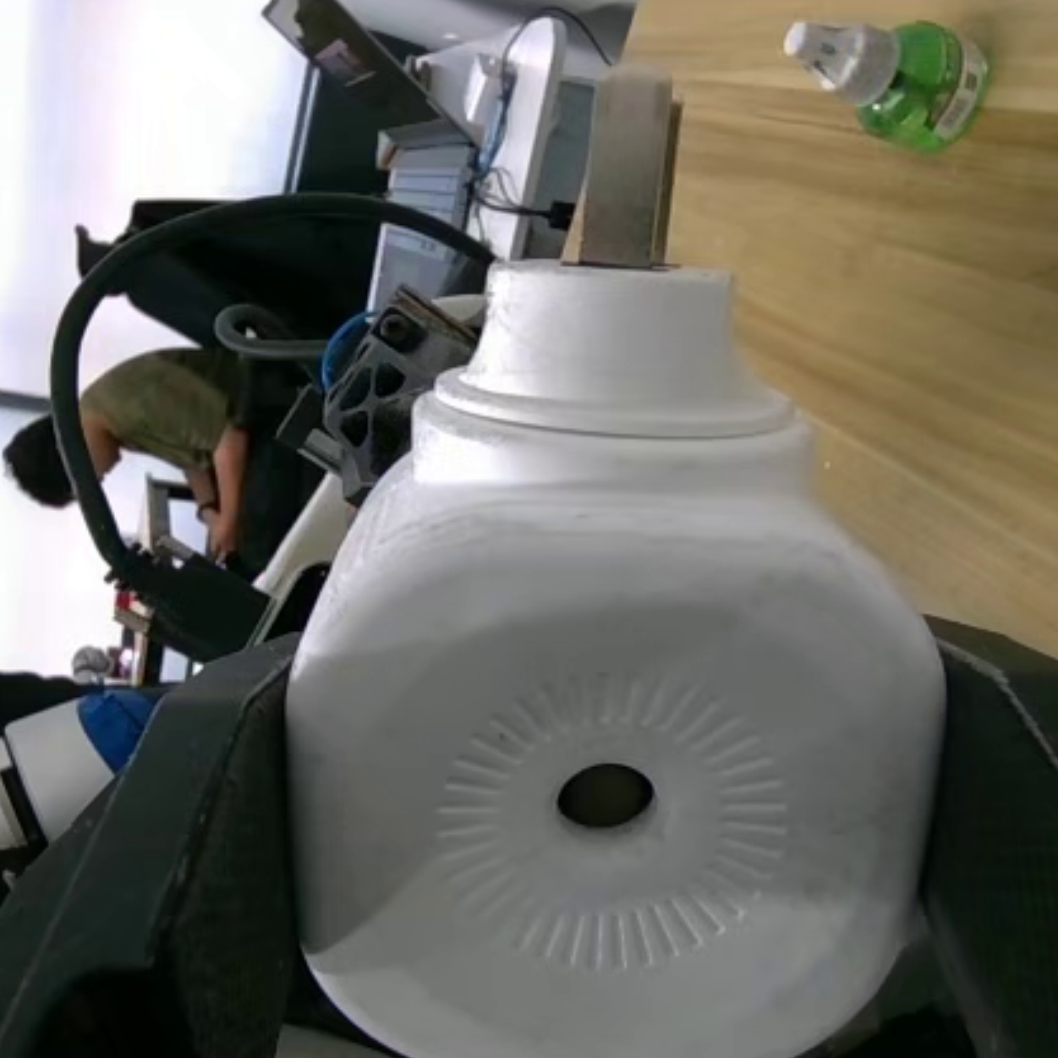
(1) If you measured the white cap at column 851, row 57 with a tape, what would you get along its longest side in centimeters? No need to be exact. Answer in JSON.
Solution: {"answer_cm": 4}
